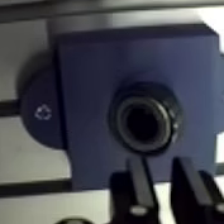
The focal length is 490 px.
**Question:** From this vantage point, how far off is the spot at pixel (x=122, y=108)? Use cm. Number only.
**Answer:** 22.2

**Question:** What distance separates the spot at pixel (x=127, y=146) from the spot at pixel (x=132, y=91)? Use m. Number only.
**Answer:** 0.027

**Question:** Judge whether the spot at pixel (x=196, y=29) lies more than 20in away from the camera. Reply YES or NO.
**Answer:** NO

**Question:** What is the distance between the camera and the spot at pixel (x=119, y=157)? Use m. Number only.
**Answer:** 0.238

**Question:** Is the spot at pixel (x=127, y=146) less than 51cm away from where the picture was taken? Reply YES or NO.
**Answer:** YES

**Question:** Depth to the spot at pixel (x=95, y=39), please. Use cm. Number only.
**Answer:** 22.1

